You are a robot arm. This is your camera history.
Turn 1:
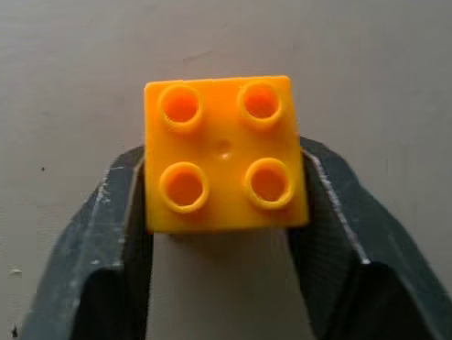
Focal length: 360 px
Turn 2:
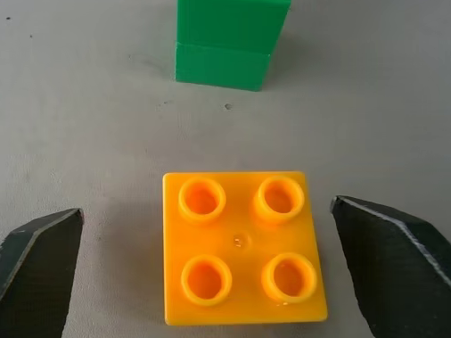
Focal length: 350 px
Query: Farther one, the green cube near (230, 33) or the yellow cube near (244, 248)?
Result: The green cube.
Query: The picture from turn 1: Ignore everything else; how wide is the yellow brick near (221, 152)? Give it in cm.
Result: 3.4 cm.
